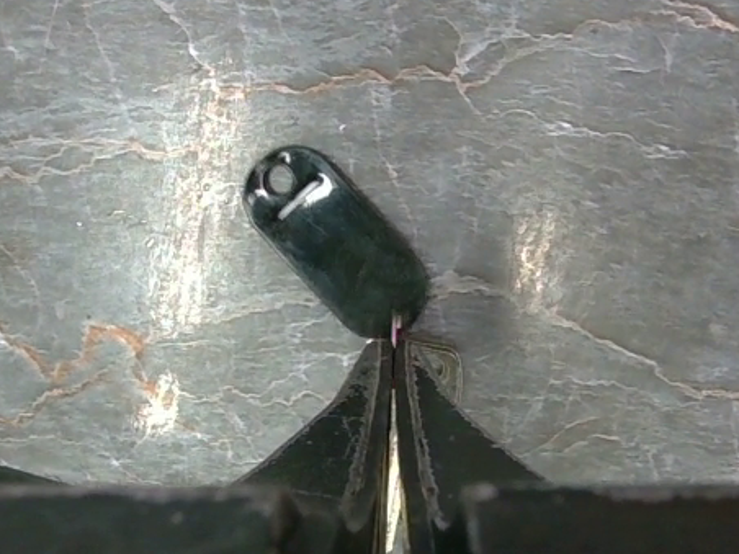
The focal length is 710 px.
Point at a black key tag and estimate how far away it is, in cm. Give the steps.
Pixel: (321, 223)
Endpoints: (261, 160), (411, 320)
Size in the image = sqrt((411 - 261)^2 + (320 - 160)^2) = 219 px
Physical size ≈ 4.8 cm
Depth = focal length * physical size / size in the image = 710 * 4.8 / 219 = 15.6 cm
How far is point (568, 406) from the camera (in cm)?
16.1
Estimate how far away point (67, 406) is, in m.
0.166
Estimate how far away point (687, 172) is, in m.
0.151
